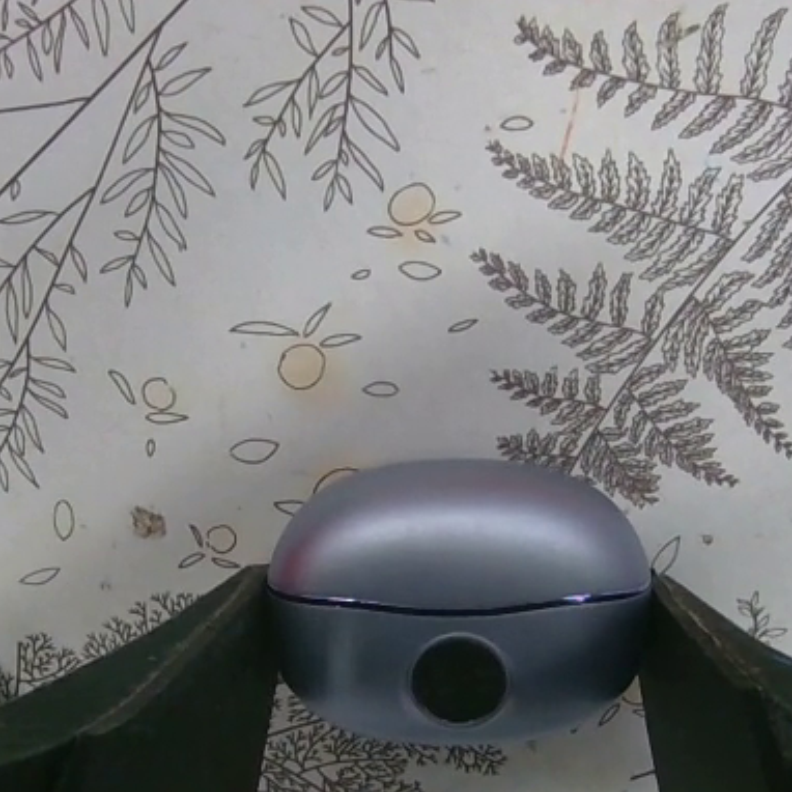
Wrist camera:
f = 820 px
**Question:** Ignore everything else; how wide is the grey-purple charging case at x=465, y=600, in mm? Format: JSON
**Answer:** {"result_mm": 60}

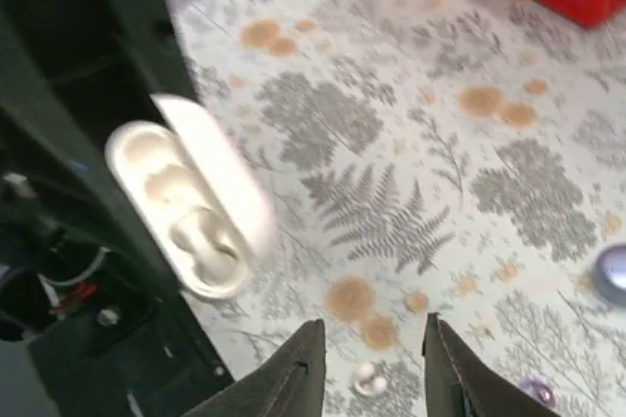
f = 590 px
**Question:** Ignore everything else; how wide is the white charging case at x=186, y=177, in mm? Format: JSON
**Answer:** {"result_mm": 39}

